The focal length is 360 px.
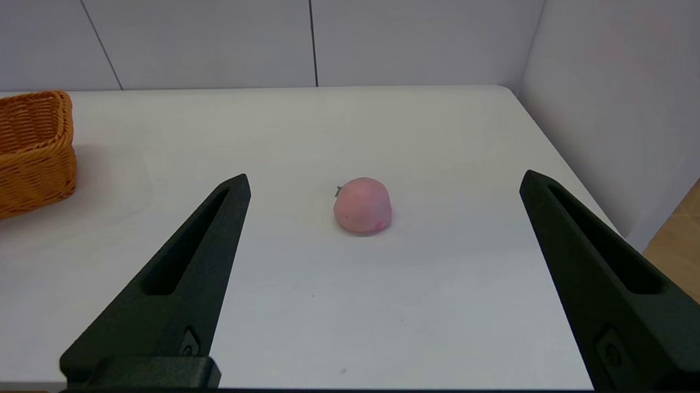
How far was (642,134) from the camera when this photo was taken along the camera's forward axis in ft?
1.261

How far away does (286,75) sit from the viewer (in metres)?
0.670

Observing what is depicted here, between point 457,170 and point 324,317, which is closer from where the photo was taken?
point 324,317

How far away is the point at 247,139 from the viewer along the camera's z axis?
0.525 metres

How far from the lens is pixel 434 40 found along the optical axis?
627 mm

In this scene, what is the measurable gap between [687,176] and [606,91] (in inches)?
5.84

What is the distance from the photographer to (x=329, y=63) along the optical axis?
655 millimetres

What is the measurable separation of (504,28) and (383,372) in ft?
1.977

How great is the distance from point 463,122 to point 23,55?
2.621ft

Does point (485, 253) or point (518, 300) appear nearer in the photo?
point (518, 300)

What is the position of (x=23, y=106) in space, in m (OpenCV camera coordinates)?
(-0.441, -0.122, 0.481)

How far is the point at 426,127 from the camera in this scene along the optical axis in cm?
54.1

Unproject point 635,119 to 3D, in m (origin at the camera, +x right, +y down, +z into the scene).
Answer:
(0.319, -0.086, 0.393)

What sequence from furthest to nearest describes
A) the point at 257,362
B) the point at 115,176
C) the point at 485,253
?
the point at 115,176, the point at 485,253, the point at 257,362

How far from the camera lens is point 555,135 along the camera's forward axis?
556 millimetres

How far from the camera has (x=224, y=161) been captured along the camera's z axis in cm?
48.0

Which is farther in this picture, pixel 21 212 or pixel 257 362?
pixel 21 212

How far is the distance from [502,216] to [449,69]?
382 mm

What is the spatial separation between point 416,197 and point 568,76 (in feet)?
1.066

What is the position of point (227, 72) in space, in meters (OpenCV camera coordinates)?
(-0.230, -0.233, 0.670)

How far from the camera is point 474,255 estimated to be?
33.6cm

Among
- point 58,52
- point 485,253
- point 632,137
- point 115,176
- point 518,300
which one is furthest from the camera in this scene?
point 58,52

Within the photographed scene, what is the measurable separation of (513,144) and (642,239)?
187 mm
